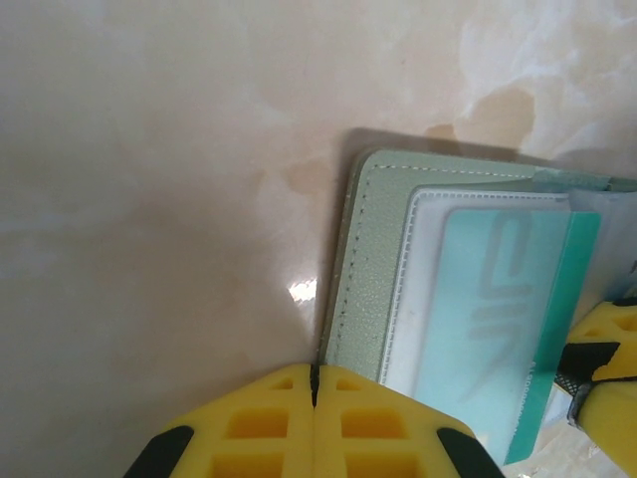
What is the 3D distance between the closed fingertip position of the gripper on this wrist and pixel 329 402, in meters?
0.023

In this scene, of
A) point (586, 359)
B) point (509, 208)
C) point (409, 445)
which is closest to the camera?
point (409, 445)

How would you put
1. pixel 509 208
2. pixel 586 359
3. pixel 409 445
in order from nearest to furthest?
1. pixel 409 445
2. pixel 509 208
3. pixel 586 359

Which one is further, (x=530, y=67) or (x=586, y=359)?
(x=586, y=359)

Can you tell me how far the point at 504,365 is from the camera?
114mm

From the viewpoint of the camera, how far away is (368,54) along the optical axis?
7.7cm

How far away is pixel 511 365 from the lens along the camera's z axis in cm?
11.6

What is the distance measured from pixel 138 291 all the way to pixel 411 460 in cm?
5.2

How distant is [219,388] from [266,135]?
53 millimetres

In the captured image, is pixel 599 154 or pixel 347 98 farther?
pixel 599 154

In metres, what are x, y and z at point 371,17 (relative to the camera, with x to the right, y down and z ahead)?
(0.011, -0.043, 0.075)

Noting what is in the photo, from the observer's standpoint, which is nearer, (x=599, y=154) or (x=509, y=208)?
(x=509, y=208)

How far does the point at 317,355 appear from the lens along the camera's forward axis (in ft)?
0.306

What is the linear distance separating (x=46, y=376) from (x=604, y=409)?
0.131 m

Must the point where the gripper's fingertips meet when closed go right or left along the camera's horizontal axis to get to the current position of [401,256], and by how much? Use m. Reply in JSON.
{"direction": "right", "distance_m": 0.020}

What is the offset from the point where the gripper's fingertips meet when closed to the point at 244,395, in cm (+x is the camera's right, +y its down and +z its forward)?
(-1.4, -0.5, -2.0)

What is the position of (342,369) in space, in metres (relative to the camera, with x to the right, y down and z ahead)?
(0.007, 0.028, 0.087)

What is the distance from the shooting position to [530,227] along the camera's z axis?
0.102 m

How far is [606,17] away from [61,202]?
143 millimetres

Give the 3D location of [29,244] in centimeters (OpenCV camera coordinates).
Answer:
(-4.3, 0.0, 5.8)

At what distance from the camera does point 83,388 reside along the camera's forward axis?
0.225 feet

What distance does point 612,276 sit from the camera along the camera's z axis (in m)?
0.143

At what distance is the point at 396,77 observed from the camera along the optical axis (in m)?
0.081

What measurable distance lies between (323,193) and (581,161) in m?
0.096

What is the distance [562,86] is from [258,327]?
106 mm

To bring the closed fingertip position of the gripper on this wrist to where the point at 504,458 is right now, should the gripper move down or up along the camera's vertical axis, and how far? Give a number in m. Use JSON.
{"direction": "down", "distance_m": 0.037}

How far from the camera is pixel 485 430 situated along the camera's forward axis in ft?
0.396
